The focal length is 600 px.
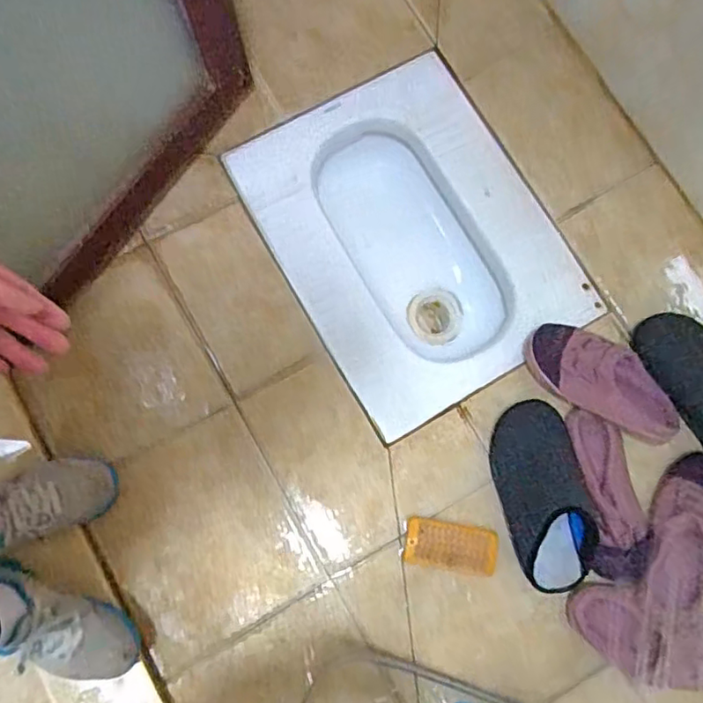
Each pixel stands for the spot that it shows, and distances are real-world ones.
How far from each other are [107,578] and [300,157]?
0.704 metres

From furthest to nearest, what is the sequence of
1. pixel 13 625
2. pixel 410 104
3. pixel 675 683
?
pixel 410 104 → pixel 675 683 → pixel 13 625

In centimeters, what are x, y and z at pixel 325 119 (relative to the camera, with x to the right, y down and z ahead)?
(-4.3, -38.8, 100.3)

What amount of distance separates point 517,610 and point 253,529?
0.392m

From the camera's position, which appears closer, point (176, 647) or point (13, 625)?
point (13, 625)

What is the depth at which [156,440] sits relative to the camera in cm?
89.2

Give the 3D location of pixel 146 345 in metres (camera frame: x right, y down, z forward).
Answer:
(-0.316, -0.009, 0.928)

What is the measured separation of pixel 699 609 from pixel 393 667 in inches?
16.89

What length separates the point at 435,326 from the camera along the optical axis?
3.670ft

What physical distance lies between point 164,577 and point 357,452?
318 mm

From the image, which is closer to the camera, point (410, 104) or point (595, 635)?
point (595, 635)

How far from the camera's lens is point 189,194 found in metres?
0.955

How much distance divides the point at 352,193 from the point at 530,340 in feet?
1.275

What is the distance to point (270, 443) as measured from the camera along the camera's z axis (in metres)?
0.886

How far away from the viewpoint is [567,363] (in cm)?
90.2

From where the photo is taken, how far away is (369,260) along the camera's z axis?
1064mm

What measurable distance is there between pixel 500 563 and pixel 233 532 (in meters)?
0.386

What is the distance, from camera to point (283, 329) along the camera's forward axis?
0.939m

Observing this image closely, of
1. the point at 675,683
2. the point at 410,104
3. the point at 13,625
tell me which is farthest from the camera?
the point at 410,104

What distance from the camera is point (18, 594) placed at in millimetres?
771

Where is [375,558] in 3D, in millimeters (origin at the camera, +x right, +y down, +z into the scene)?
(35, 304, 879)

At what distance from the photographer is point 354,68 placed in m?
1.023

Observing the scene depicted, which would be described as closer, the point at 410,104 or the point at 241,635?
the point at 241,635
